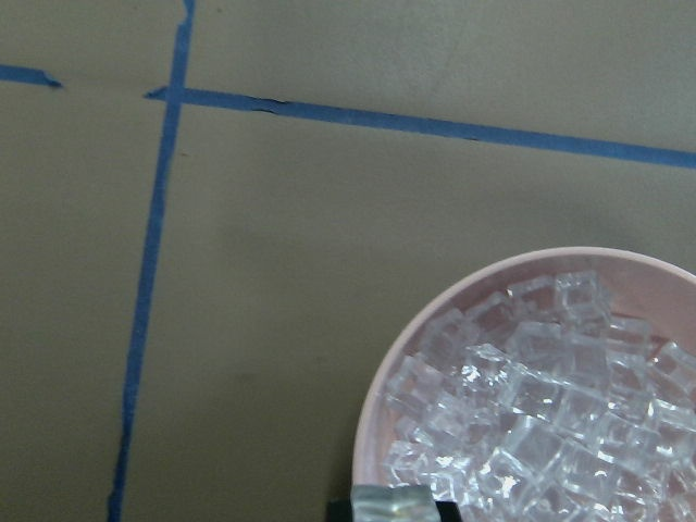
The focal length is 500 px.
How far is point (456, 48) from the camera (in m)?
0.323
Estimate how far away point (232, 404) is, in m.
0.317
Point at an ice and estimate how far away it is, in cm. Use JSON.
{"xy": [375, 502], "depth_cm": 13.9}
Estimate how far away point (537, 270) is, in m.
0.241
